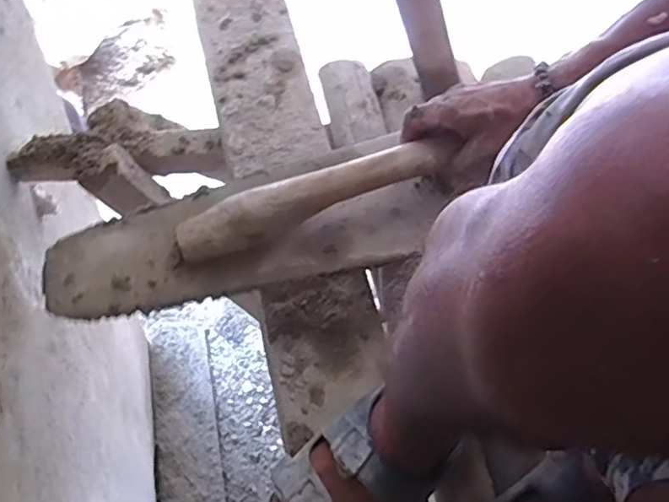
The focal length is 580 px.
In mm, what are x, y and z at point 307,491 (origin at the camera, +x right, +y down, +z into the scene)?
(-24, 196, 486)

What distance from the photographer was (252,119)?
652 millimetres

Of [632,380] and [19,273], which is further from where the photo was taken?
[19,273]

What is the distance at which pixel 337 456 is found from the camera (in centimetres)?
48.3

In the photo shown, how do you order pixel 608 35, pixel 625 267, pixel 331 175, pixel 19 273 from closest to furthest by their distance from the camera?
pixel 625 267
pixel 608 35
pixel 331 175
pixel 19 273

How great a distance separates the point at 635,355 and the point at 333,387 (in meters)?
0.442

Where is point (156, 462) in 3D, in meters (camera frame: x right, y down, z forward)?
(-0.723, 0.854, 2.306)

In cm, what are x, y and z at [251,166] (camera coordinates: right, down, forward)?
(-9.3, -9.3, 63.5)

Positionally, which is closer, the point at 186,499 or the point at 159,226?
the point at 159,226

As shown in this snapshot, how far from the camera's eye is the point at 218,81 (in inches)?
26.44

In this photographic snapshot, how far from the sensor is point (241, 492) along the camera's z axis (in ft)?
8.200

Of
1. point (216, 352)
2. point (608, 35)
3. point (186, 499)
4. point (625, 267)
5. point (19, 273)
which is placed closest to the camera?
point (625, 267)

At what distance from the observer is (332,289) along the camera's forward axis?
1.955 feet

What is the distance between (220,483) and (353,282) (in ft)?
7.027

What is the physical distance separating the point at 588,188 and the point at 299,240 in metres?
0.411

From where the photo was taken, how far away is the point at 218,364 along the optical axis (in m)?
2.612

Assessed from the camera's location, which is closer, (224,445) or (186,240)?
(186,240)

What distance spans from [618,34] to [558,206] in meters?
0.330

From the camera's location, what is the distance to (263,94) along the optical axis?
671mm

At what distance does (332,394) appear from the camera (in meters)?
0.563

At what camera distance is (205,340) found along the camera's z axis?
2.612m

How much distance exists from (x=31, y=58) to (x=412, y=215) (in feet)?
2.090

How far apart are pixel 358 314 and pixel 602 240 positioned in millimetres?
459
